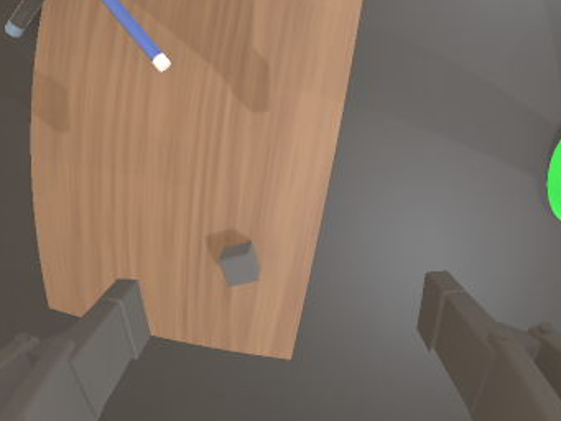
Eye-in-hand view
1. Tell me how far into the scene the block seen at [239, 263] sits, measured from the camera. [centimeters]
I'd estimate 22.7 cm.
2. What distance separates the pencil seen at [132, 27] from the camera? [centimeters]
Maybe 19.3 cm.
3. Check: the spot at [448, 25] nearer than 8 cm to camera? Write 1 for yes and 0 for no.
0
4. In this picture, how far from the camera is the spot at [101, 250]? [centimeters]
Its depth is about 25.3 cm.
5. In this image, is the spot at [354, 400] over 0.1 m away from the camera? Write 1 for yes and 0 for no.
1
